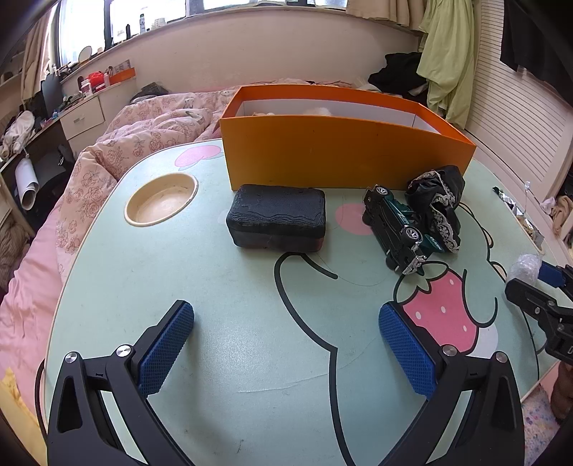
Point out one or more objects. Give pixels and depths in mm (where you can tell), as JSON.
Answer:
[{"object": "green toy car", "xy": [398, 228], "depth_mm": 123}, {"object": "pink quilt", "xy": [118, 151], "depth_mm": 352}, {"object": "black case", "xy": [278, 219], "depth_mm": 120}, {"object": "orange box", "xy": [344, 151], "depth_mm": 156}, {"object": "black lace cloth", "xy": [439, 201]}]

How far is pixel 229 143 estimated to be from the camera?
14.7cm

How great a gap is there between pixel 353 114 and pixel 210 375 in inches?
11.60

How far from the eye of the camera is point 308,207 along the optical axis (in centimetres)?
12.6

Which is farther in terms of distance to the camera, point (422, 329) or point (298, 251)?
point (298, 251)

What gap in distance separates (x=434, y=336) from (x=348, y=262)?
74 millimetres

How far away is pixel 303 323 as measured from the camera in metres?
0.11

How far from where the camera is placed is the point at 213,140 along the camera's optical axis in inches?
10.29

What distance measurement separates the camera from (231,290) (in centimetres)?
12.3

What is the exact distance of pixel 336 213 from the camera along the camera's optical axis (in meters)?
0.17

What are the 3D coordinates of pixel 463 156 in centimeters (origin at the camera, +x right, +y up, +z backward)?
(17.4, 8.2, -15.1)

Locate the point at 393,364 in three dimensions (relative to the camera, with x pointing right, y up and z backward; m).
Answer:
(0.056, -0.065, -0.092)

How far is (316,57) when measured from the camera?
965mm

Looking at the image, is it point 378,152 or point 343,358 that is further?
point 378,152

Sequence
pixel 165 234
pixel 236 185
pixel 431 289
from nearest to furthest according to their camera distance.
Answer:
pixel 431 289, pixel 165 234, pixel 236 185

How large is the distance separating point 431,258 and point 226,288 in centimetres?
14.4

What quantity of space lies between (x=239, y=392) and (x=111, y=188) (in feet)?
1.47

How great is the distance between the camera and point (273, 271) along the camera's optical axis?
0.13 meters
